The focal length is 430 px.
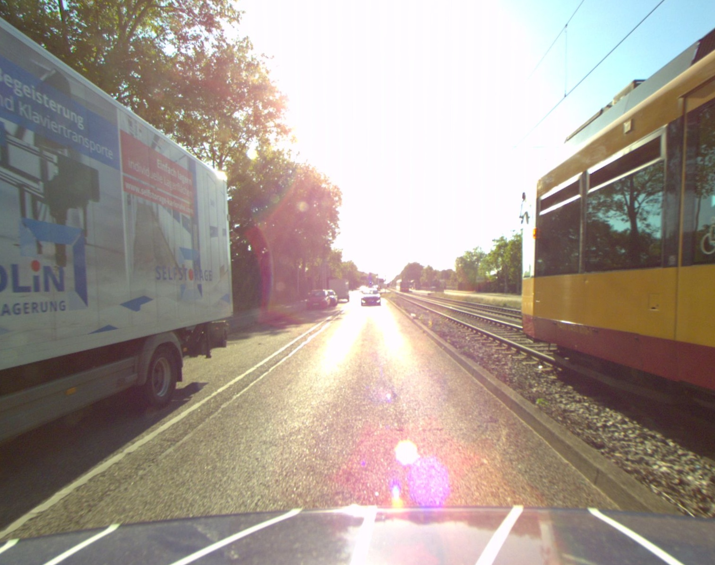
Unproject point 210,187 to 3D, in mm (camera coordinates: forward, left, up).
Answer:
(7815, 2613, 1680)

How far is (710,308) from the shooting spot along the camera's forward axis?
10.8 feet

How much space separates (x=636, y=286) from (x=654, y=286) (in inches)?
11.4

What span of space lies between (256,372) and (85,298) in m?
4.91

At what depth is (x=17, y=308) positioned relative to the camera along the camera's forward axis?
3520 mm

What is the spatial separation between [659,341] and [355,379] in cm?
498

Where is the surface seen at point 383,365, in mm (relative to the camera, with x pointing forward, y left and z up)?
(8952, -572, -1756)

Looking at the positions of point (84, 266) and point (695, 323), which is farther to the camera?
point (84, 266)

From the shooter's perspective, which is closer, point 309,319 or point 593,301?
point 593,301

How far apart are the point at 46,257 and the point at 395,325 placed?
15.1 meters

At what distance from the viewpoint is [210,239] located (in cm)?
770

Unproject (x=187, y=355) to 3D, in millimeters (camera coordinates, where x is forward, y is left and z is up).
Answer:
(7655, 2968, -1301)

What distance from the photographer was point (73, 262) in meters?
4.20

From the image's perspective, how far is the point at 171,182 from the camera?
6.34 meters

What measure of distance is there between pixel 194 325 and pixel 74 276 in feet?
8.92

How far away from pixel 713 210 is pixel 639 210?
5.06 m

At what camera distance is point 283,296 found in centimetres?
4420

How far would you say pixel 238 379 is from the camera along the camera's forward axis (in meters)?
8.19

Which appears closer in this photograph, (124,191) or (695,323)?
(695,323)

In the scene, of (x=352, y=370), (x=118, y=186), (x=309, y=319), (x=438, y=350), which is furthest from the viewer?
(x=309, y=319)

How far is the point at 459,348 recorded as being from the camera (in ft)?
34.5

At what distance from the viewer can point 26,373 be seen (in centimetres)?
357

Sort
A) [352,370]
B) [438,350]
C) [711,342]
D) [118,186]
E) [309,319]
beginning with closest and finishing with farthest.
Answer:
[711,342] → [118,186] → [352,370] → [438,350] → [309,319]
